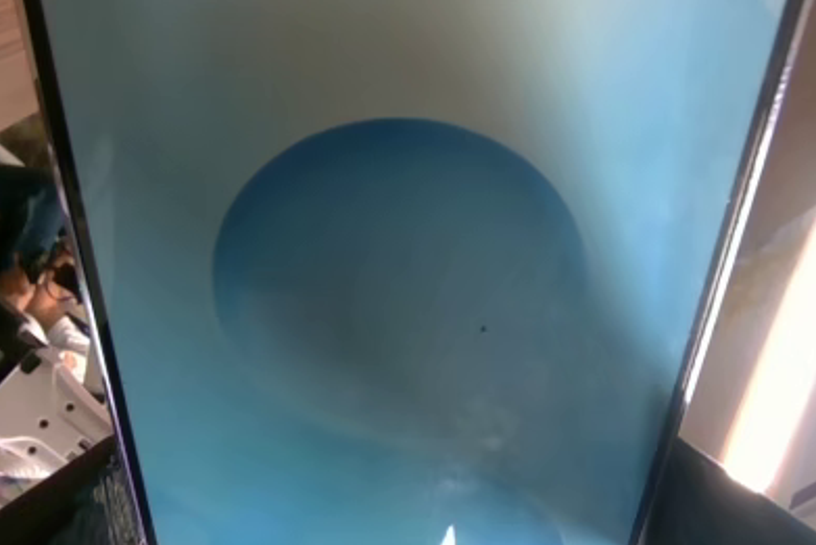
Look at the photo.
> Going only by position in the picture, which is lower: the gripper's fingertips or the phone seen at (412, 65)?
The gripper's fingertips
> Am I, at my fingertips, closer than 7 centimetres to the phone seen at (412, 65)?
Yes
